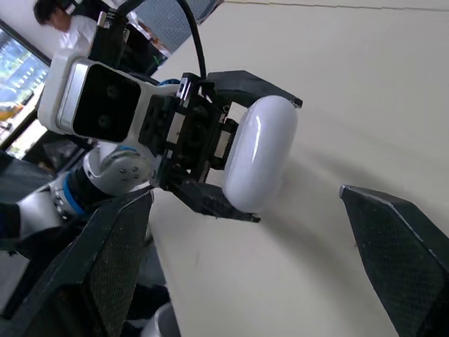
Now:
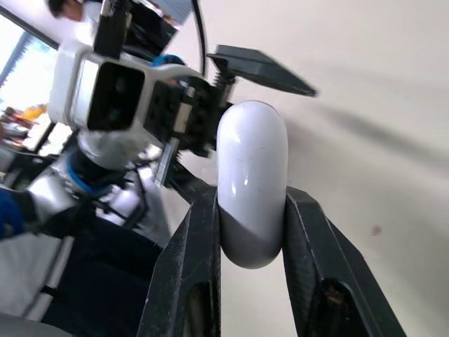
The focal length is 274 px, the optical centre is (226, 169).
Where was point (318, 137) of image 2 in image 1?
[300, 159]
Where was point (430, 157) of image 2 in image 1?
[393, 180]
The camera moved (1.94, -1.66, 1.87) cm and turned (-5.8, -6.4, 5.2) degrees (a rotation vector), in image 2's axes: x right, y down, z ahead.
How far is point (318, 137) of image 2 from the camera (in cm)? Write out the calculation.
In image 1: (300, 159)
Lens distortion: small
Without the rotation = (300, 159) rotated by (5.8, 6.4, -5.2) degrees = (332, 122)
Disparity in y = 122 - 137 = -15 px
Pixels from centre = 122 - 169 = -47 px
Depth = (focal length · move down - pixels from centre · move ahead) / disparity = (274 · (-1.66) - (-47) · 1.87) / (-15) = (-454.84 - (-87.89)) / (-15) = -366.95 / (-15) = 24.5 cm
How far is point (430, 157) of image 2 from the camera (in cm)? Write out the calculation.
In image 1: (393, 180)
Lens distortion: small
Without the rotation = (393, 180) rotated by (5.8, 6.4, -5.2) degrees = (438, 134)
Disparity in y = 134 - 157 = -23 px
Pixels from centre = 134 - 169 = -35 px
Depth = (focal length · move down - pixels from centre · move ahead) / disparity = (274 · (-1.66) - (-35) · 1.87) / (-23) = (-454.84 - (-65.45)) / (-23) = -389.39 / (-23) = 16.9 cm
